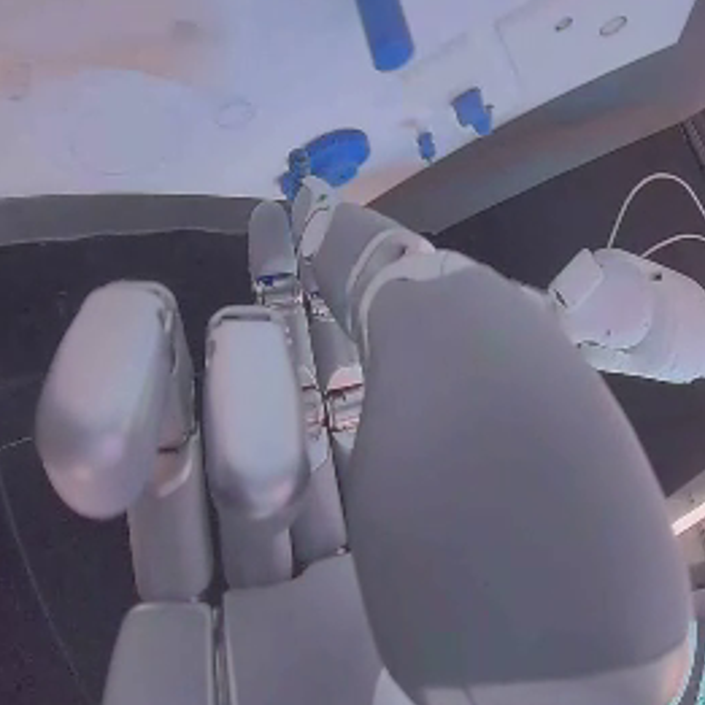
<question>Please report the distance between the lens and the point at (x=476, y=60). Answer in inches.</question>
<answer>It's roughly 8.0 inches from the lens.</answer>
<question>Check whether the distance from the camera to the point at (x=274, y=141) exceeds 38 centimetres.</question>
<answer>no</answer>
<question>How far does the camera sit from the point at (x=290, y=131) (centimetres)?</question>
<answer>That's 23.5 centimetres.</answer>
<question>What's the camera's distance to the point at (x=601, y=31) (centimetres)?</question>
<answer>Roughly 17.9 centimetres from the viewpoint.</answer>
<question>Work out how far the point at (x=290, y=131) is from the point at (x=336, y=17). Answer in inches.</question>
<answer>It comes to 3.8 inches.</answer>
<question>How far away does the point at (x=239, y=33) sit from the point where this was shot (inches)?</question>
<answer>About 5.3 inches.</answer>
